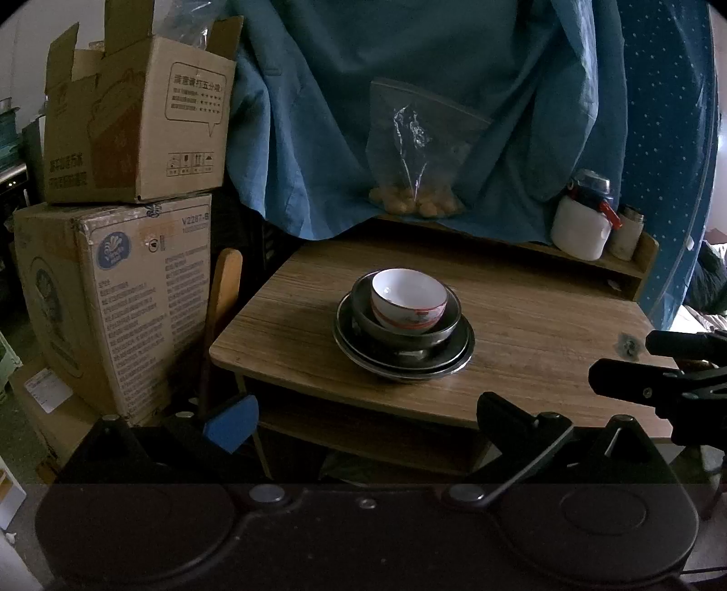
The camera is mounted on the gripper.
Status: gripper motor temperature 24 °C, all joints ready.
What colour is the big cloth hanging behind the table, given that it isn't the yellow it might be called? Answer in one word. Blue
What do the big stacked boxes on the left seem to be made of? Brown cardboard
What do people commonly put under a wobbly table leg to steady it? A folded piece of paper
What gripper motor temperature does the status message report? The gripper motor temperature is reported as 24 °C.
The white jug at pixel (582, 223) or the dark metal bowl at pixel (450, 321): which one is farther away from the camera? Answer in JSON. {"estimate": "white jug"}
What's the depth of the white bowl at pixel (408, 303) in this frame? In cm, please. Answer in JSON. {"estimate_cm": 35.1}
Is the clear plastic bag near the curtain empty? No, there are some roundish brown items at the bottom of it.
